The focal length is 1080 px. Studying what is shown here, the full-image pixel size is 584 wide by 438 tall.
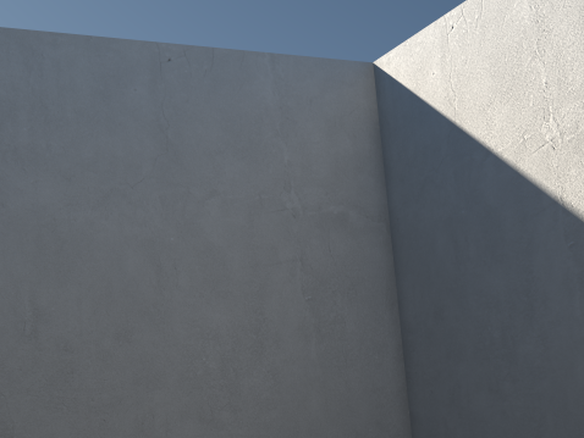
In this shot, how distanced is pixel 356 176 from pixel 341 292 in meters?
0.63

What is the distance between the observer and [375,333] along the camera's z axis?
18.3 ft

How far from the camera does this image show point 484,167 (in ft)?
16.7

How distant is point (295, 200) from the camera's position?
5.54 meters

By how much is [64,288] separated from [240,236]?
0.93 meters

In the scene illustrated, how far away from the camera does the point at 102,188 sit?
508 centimetres

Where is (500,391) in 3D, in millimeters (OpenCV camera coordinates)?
(964, 789, 4923)

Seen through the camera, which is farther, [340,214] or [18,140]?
[340,214]

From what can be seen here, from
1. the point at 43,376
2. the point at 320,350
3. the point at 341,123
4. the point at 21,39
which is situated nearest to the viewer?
the point at 43,376

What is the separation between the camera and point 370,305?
221 inches

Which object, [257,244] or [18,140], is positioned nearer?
[18,140]

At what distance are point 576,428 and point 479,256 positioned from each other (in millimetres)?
990

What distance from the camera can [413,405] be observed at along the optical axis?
5.54m

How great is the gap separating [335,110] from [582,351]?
1977 millimetres

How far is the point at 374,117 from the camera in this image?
5.87 m

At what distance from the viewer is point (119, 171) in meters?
5.13

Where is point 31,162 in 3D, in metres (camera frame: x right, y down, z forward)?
(-1.16, -0.24, 4.95)

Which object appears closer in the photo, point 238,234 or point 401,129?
point 238,234

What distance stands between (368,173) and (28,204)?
181cm

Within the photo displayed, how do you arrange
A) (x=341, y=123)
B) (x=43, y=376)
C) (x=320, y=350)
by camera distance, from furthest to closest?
(x=341, y=123) > (x=320, y=350) > (x=43, y=376)

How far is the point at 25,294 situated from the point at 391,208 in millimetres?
1994

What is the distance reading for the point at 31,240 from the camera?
4864 mm

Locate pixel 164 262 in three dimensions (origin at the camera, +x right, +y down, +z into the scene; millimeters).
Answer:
(-600, 208, 5133)
